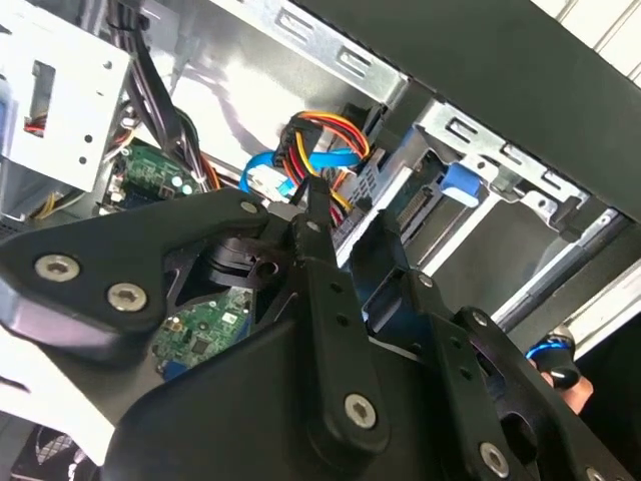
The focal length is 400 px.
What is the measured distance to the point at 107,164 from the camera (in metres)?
0.316

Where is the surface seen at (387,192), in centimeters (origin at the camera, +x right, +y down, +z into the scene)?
(3.1, -2.1, 18.3)

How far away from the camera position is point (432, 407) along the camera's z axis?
7.9 cm

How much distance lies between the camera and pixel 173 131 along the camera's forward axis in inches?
7.76

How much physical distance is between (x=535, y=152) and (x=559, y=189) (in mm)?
25

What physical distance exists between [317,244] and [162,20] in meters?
0.186

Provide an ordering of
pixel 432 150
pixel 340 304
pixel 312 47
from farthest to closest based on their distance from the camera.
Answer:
1. pixel 432 150
2. pixel 312 47
3. pixel 340 304

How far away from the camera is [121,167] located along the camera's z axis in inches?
12.05

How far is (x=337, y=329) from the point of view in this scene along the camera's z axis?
77 millimetres

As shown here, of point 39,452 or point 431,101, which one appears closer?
point 431,101

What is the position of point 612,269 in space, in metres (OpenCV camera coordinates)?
(0.130, 0.013, 0.173)

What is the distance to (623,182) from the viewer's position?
0.151 metres

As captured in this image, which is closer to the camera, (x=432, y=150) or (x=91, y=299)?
(x=91, y=299)

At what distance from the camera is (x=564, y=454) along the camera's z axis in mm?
80

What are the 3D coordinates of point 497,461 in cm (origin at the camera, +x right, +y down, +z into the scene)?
(3.0, 3.7, 6.6)

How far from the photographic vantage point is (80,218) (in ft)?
1.136

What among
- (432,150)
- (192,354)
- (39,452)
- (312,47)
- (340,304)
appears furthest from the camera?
(192,354)

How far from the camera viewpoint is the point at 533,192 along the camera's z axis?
0.170 meters

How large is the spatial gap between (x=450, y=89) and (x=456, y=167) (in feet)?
0.138

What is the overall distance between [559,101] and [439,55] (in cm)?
4.6

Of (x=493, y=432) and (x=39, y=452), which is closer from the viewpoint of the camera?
(x=493, y=432)

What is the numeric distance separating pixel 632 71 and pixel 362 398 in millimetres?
365

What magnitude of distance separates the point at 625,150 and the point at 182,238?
157 mm
